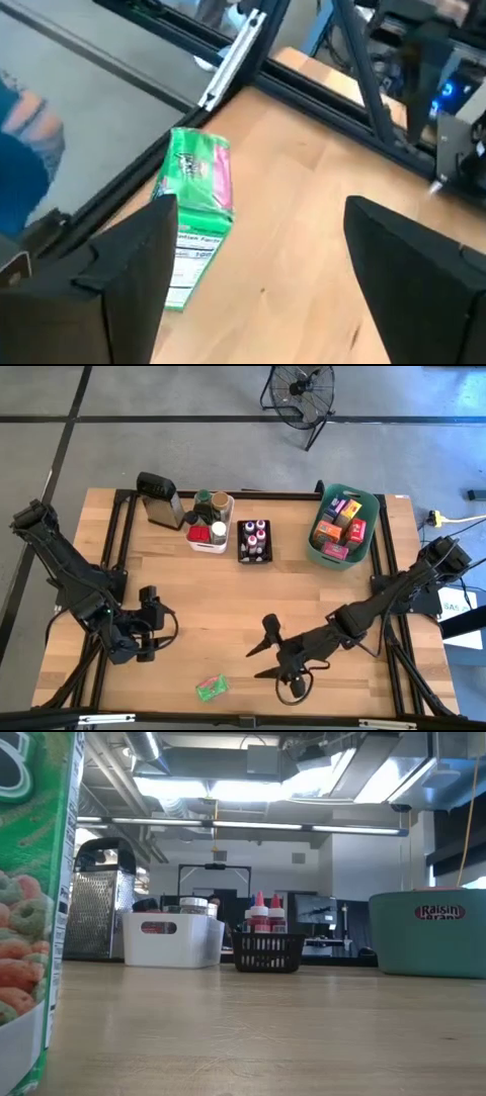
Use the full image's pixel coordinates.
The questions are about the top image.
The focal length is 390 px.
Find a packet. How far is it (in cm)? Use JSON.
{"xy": [196, 215], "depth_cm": 22.6}
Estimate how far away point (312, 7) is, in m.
2.02
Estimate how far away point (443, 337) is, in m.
0.07
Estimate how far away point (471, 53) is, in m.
0.29
